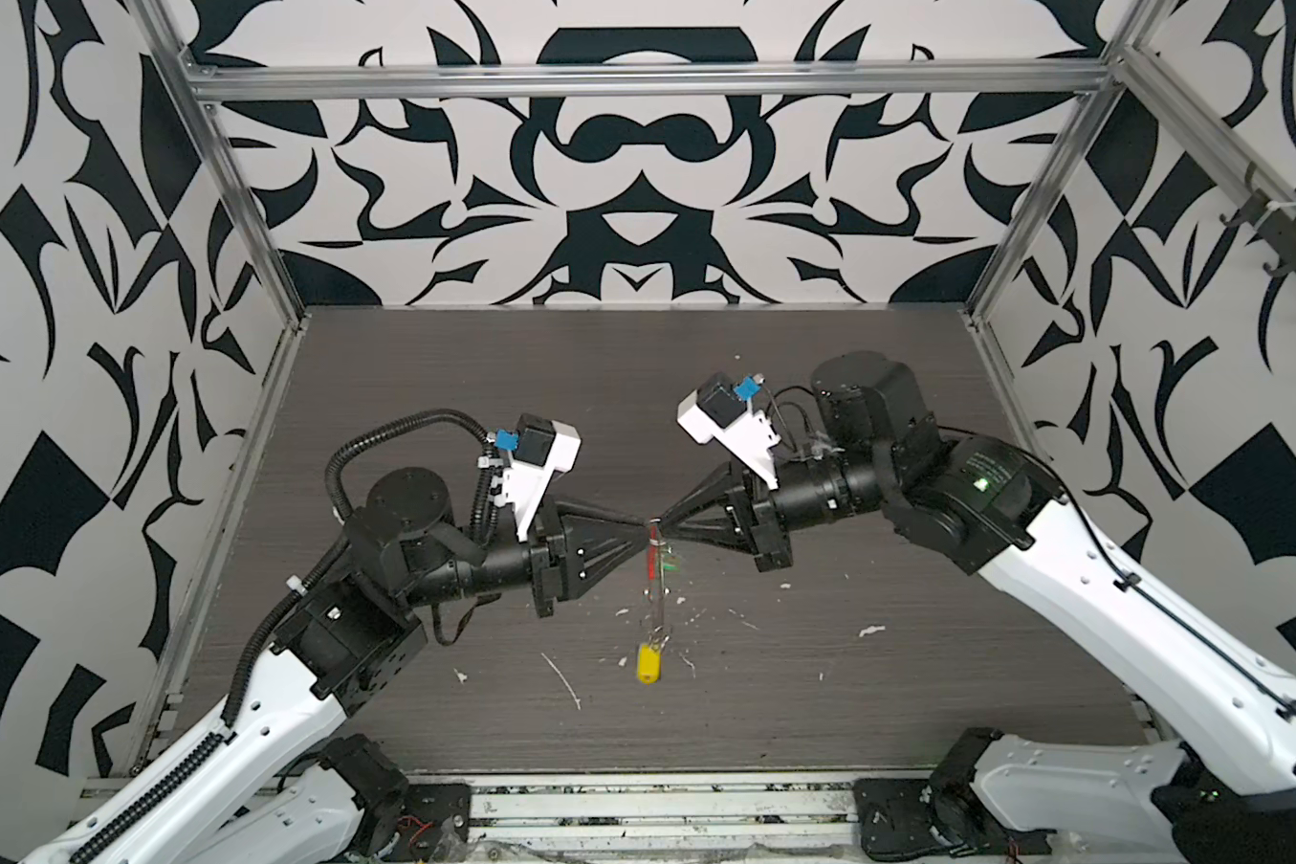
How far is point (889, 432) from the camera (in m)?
0.50
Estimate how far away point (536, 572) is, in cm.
54.1
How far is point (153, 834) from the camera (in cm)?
42.4
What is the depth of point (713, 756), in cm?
79.9
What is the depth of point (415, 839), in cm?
73.5
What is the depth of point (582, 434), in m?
0.57
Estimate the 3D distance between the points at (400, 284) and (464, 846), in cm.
84.2
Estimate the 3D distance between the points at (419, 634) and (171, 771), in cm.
16.5
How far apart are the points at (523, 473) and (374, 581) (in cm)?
13.2
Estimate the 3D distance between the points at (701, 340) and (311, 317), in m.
0.67
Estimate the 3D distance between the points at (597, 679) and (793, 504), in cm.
42.3
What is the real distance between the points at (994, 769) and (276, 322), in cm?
119.1
